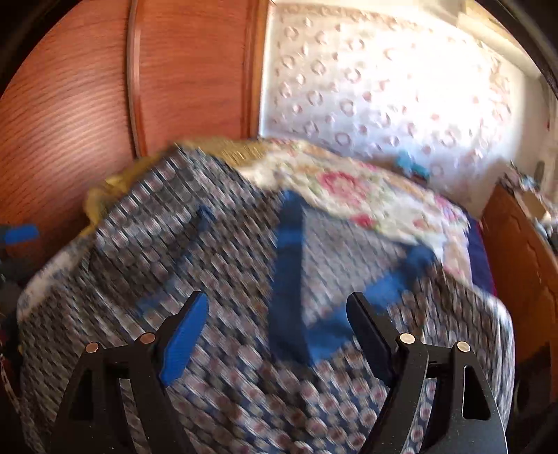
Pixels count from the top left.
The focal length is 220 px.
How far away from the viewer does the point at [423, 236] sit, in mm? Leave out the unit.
761
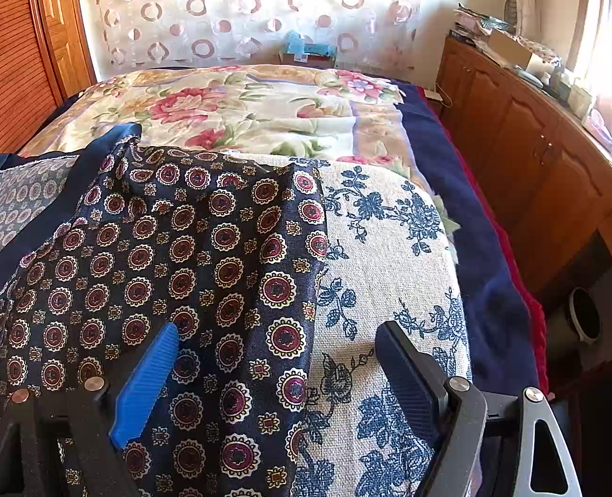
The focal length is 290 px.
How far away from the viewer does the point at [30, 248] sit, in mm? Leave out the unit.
122
